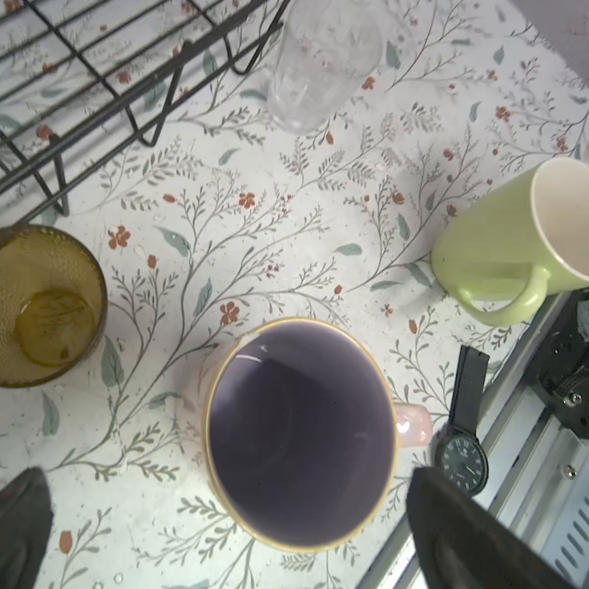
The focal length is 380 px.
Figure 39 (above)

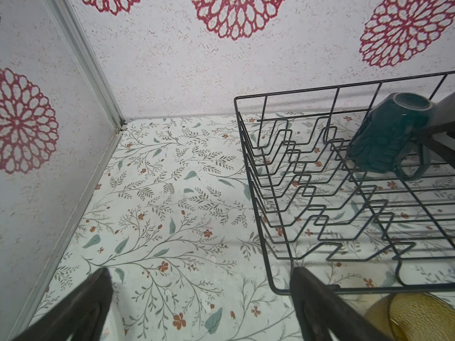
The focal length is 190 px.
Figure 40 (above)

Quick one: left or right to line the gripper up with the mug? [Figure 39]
right
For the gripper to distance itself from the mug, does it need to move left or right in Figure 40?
left
